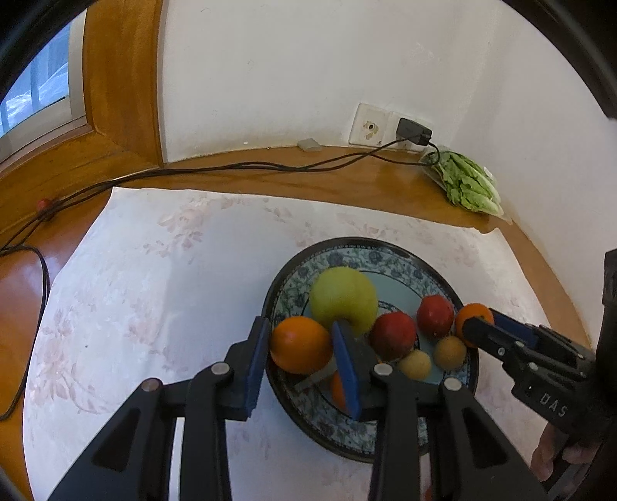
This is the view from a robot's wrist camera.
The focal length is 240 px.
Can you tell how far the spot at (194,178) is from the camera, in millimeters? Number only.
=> 263
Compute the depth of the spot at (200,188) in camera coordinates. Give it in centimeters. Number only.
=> 25.1
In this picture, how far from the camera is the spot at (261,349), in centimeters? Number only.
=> 9.8
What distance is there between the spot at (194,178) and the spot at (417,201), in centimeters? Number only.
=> 32.2
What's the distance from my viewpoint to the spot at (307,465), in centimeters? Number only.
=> 9.8
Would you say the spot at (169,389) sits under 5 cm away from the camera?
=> No
